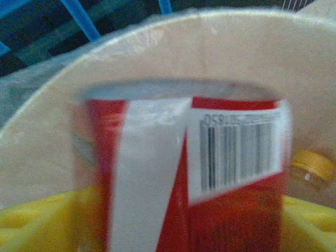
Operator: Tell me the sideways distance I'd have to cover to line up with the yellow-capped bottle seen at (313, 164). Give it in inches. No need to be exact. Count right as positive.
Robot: +4
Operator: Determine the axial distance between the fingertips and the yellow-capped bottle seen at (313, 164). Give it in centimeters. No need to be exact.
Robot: 6
